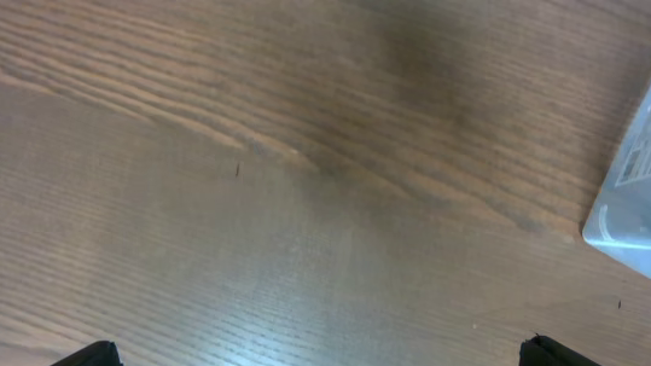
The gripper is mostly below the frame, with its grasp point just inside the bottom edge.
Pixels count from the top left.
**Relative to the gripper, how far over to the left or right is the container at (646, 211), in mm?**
right: 198 mm

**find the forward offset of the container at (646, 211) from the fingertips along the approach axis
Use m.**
0.151 m

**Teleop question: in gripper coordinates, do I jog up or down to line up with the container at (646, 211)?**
down

